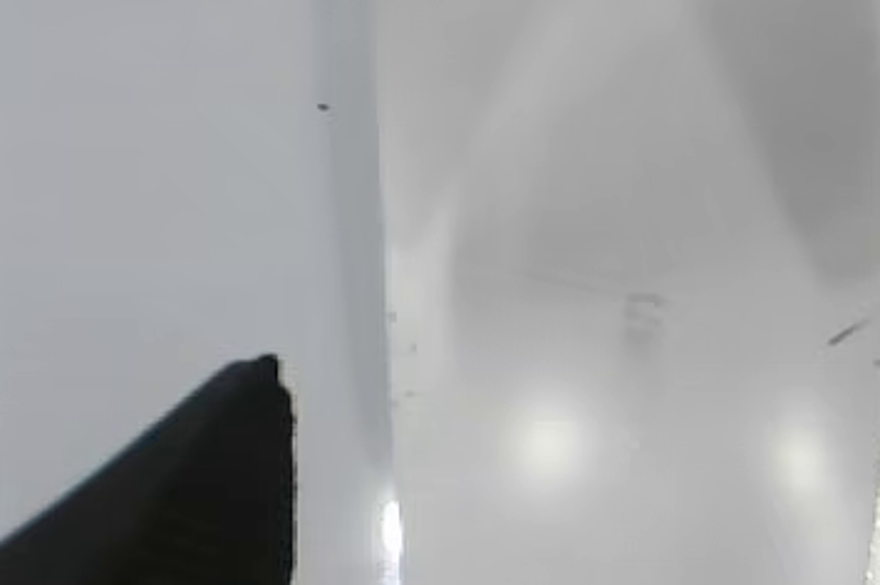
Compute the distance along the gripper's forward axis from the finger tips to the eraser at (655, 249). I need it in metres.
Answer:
0.020 metres.
